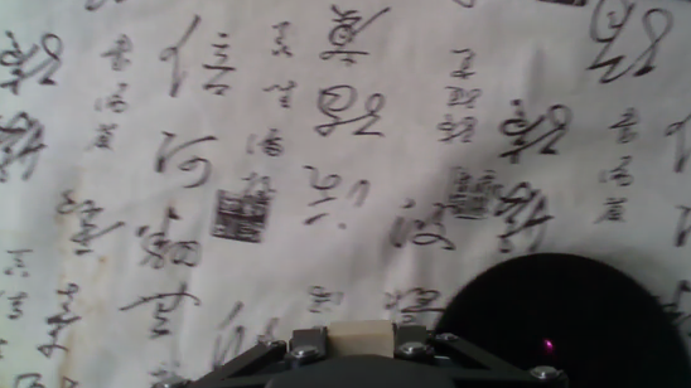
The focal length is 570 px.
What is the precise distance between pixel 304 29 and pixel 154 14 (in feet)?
0.296

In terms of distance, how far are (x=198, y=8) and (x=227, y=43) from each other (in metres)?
0.026

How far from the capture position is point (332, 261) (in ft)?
1.101

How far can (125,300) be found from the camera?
346 mm

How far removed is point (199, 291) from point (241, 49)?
0.479ft

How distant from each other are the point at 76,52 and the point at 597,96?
0.310m

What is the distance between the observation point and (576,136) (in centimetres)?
32.6

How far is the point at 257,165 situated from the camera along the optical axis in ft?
1.119

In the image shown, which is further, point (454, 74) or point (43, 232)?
point (43, 232)

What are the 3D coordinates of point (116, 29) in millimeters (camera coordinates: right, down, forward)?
(-137, -99, 347)

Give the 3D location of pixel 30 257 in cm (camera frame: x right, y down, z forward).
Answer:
(-18.7, 3.8, 35.0)

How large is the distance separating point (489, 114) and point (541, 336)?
12.9 centimetres

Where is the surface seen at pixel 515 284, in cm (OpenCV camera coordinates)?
(9.4, 5.0, 31.4)

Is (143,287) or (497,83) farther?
(143,287)

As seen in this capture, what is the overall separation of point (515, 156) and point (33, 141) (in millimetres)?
287

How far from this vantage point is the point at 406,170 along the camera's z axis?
1.084ft

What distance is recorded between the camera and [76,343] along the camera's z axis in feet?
1.133

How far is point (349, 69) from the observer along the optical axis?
337 millimetres

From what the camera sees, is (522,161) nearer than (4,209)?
Yes

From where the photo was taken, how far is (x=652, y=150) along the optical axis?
1.070ft

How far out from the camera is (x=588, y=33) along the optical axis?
317 millimetres
